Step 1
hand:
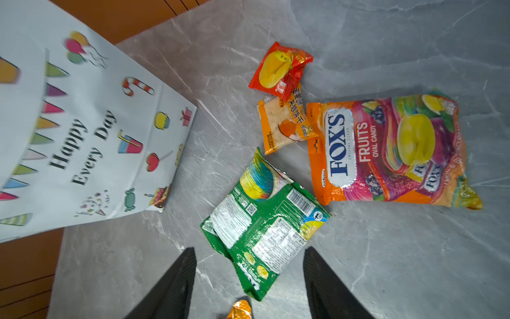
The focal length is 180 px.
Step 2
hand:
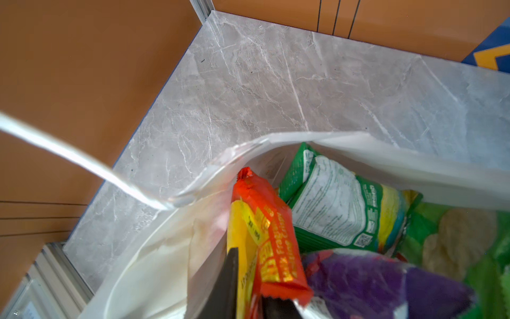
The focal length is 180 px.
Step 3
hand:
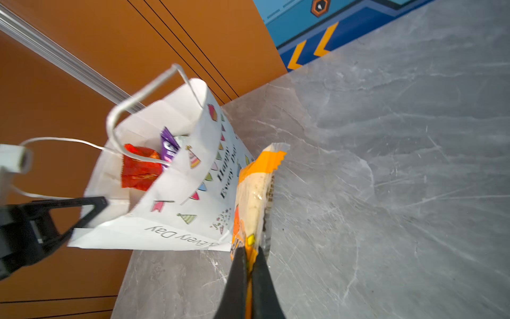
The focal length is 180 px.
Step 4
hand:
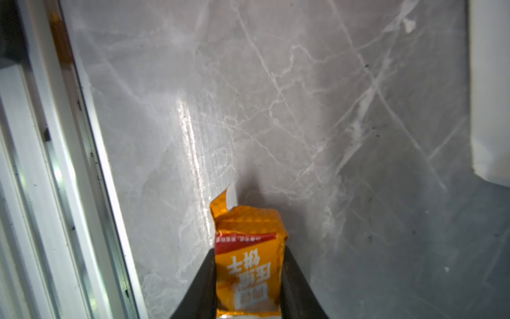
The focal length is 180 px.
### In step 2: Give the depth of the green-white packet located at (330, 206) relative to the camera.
12.9cm

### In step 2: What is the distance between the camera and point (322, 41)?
40.0cm

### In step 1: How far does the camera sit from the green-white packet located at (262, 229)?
24.4cm

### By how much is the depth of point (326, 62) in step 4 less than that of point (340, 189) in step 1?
11.7cm

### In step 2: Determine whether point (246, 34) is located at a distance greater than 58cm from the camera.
no

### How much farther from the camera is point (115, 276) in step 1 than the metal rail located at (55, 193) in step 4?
24.3cm

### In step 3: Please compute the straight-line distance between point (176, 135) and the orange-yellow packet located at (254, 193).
29.1cm

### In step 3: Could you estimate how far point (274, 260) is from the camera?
34.1cm

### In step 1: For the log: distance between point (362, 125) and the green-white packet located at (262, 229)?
17.8cm

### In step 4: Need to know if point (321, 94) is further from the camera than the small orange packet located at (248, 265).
yes

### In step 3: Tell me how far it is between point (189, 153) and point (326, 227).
26.2cm

